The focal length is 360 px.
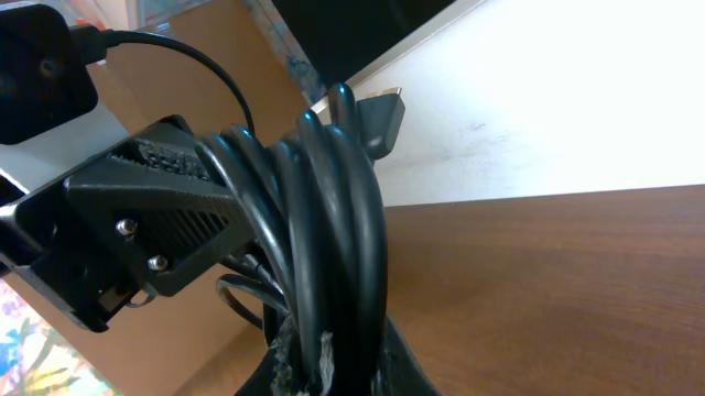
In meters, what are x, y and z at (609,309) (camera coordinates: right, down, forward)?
(0.298, 0.130, 0.407)

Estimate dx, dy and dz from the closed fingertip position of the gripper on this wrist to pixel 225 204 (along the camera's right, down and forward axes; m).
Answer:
(-0.044, -0.032, 0.032)

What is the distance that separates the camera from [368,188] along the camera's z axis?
8.0 centimetres

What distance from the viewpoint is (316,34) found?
103.4 cm

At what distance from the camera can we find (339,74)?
1042 millimetres

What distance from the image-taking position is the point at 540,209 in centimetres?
65.0

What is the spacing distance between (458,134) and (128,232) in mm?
699

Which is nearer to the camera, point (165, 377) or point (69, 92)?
point (69, 92)

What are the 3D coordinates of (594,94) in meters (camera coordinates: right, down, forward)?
(0.356, -0.149, 0.516)

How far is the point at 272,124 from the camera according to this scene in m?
1.059

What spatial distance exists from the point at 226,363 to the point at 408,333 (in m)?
0.503

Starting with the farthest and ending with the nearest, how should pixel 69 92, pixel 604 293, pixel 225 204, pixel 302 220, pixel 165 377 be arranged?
pixel 165 377 > pixel 604 293 > pixel 69 92 > pixel 225 204 > pixel 302 220

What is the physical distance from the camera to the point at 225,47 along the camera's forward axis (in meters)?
1.010

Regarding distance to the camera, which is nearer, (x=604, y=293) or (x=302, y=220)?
(x=302, y=220)

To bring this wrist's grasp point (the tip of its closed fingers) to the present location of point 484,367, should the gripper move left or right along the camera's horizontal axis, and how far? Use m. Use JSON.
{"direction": "right", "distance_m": 0.165}

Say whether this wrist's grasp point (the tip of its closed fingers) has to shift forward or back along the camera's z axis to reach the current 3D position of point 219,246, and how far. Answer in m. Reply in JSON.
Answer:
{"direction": "forward", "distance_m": 0.047}

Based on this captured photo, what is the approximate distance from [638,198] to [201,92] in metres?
0.985

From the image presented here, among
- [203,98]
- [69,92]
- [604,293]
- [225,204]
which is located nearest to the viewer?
[225,204]

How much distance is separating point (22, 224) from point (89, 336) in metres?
0.881

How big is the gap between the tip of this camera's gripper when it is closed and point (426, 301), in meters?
0.554

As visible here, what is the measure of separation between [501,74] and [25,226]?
2.106 feet

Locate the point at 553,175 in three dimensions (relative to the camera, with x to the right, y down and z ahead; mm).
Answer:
(369, -38, 644)

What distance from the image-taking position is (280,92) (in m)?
1.078

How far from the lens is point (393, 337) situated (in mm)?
75

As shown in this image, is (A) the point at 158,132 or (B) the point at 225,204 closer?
(B) the point at 225,204

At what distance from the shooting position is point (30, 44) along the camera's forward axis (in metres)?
0.134

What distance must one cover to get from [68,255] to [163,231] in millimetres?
40
